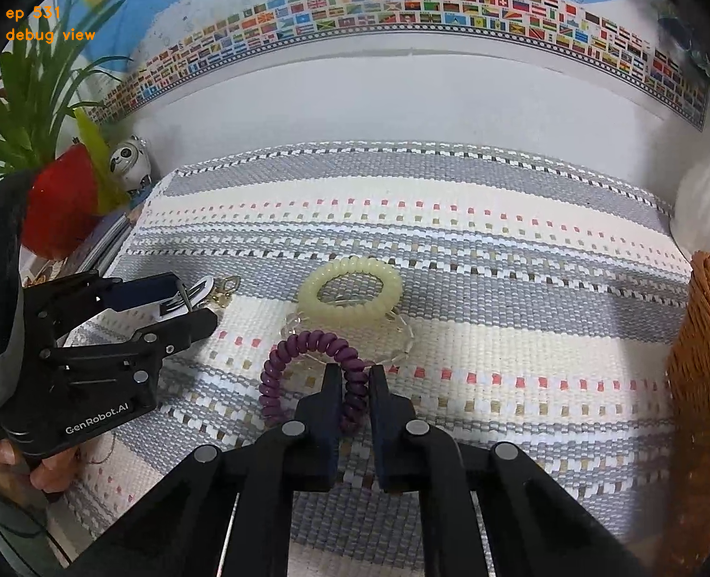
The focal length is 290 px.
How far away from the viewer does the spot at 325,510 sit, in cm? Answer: 10 cm
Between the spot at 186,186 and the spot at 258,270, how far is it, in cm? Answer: 20 cm
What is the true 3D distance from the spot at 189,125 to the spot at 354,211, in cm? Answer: 28 cm
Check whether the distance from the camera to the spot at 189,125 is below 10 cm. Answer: No
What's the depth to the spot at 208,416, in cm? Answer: 13 cm
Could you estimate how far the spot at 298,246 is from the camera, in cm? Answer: 20 cm
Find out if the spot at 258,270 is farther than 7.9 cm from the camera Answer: Yes
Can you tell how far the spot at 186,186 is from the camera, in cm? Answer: 29 cm
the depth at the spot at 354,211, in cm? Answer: 21 cm
